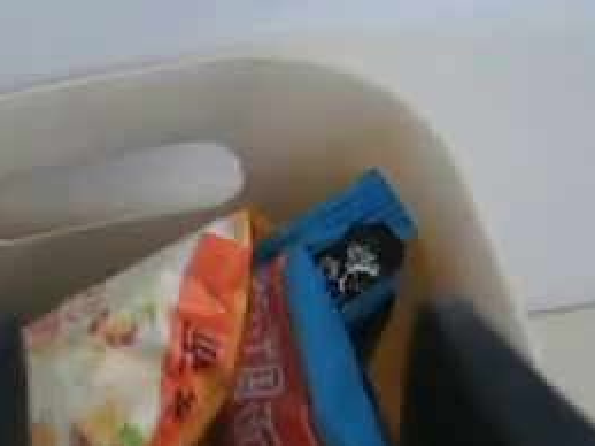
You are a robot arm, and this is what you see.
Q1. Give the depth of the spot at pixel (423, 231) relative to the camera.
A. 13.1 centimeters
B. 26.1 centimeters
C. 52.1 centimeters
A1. B

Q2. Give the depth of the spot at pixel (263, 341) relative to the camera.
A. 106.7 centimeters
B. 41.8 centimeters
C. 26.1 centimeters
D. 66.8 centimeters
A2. C

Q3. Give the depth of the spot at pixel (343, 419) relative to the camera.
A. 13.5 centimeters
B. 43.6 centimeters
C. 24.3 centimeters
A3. C

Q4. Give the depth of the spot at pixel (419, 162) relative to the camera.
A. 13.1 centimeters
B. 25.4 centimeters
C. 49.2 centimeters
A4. B

